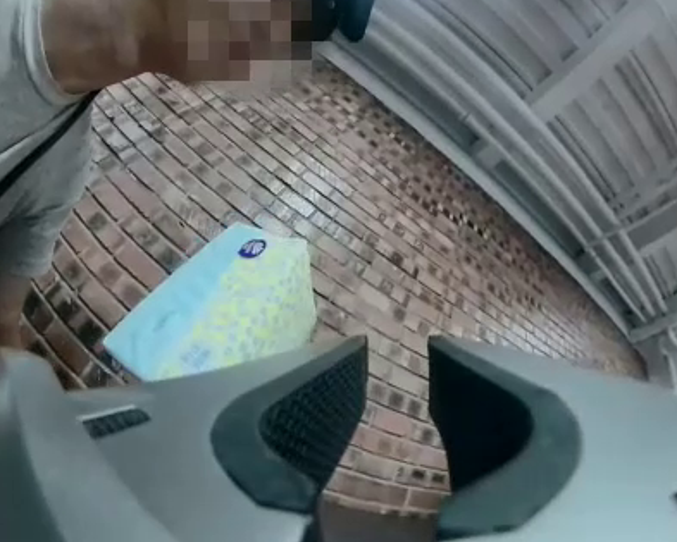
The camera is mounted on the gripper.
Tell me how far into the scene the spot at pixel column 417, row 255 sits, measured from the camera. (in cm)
95.3cm
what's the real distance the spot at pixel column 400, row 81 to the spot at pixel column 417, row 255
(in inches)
61.3in
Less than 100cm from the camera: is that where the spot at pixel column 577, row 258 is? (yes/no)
No
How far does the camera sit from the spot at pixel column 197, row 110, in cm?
75.2cm
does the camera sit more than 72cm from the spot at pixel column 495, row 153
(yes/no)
Yes
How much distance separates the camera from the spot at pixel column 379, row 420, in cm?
66.7cm
